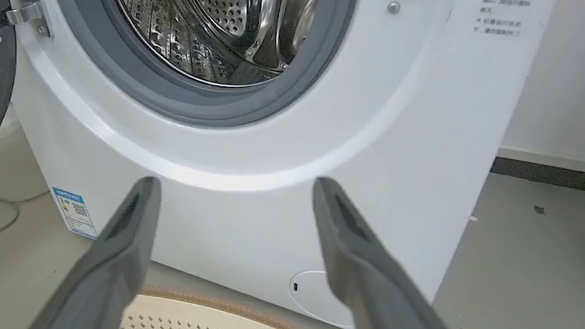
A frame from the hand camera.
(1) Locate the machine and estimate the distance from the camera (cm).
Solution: (278, 148), 42.6 cm
